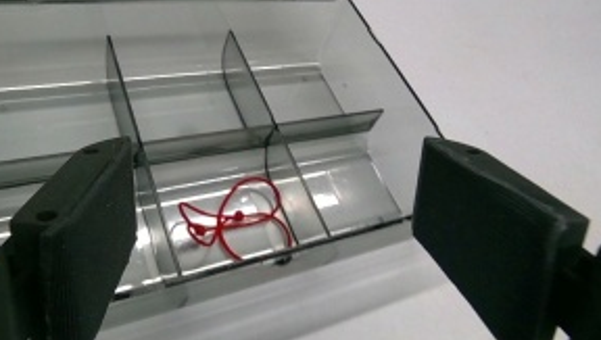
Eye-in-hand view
### Please determine how far apart the surface at 130,309 and the surface at 153,55 are. Report lengths in centimeters.
13.9 centimeters

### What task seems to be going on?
Picking or placing an item in an organizer

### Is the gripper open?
Yes, its two jaws are spread apart.

### Find the real distance, not the image one, between the box located at 161,113 and the surface at 51,67. Report lengths in centimeters.
5.5 centimeters

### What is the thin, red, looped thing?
A knotted cord or elastic band

